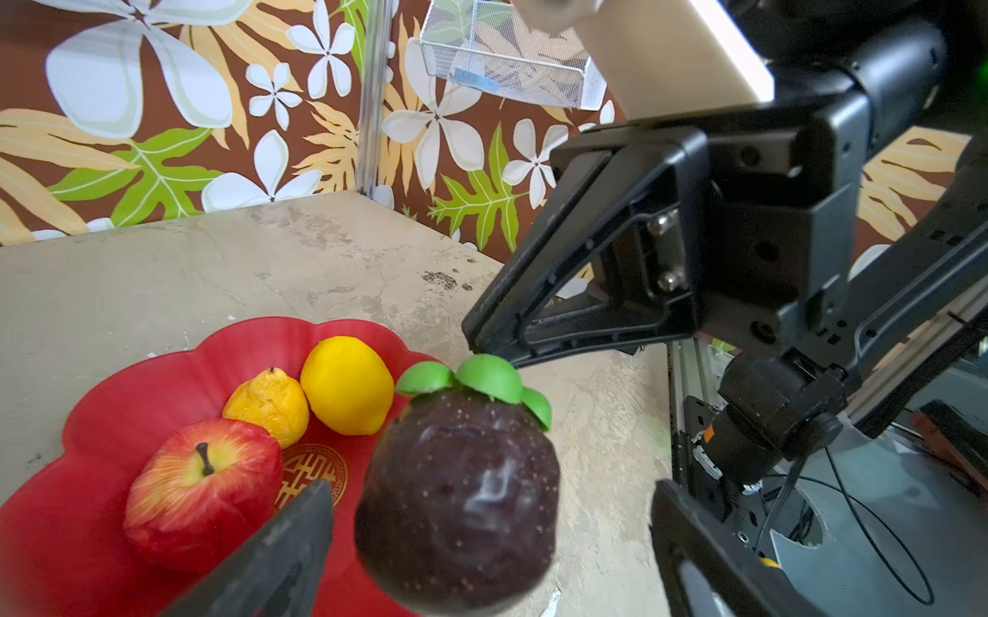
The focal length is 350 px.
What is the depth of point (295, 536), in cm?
7.7
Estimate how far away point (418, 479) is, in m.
0.082
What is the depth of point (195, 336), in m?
0.335
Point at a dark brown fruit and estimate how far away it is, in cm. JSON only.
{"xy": [454, 528], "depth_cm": 7.8}
